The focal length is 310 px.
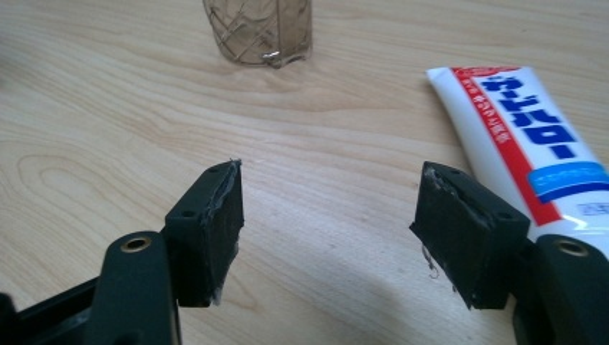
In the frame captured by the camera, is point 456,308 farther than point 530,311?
Yes

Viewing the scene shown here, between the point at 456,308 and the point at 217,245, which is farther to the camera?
the point at 456,308

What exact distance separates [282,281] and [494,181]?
0.318ft

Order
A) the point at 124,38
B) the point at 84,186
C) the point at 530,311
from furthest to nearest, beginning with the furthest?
the point at 124,38, the point at 84,186, the point at 530,311

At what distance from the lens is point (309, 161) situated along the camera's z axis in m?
0.169

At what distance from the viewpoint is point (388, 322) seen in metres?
0.119

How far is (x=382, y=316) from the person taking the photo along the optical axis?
0.121 m

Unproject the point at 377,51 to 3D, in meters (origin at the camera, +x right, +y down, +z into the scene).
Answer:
(0.053, -0.088, 0.226)

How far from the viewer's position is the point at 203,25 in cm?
26.8

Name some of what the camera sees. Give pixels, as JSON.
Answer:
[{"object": "glass mug", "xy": [260, 29]}]

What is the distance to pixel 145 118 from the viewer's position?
200 millimetres

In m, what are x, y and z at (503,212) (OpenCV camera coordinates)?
(0.044, 0.009, 0.069)

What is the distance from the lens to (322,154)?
0.562 feet

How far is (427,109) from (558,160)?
0.080 metres

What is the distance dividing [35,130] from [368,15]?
25.7 centimetres

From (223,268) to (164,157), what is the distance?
119 mm

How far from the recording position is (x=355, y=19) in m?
0.255

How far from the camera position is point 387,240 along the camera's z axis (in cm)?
13.9
